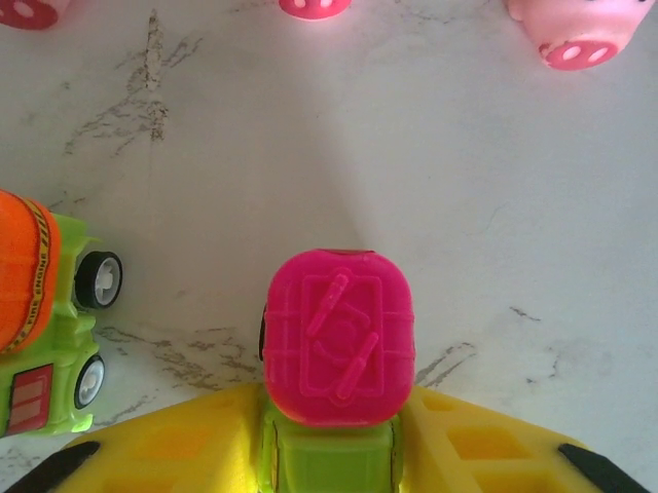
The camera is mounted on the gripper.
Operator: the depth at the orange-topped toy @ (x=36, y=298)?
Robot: ~7.0 centimetres
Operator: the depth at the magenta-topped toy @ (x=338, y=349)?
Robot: ~6.4 centimetres
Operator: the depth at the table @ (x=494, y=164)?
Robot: ~10.2 centimetres
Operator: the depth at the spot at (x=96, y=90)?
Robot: ~10.1 centimetres
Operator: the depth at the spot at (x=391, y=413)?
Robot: ~6.6 centimetres
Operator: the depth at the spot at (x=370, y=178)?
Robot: ~10.1 centimetres
